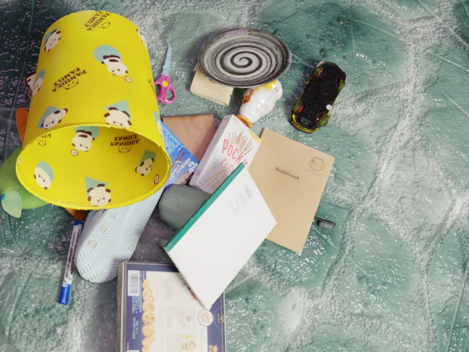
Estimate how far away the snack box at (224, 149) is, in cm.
112.9
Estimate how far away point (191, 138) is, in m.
1.149
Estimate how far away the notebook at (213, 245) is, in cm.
102.5
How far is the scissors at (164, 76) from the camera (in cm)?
120.6
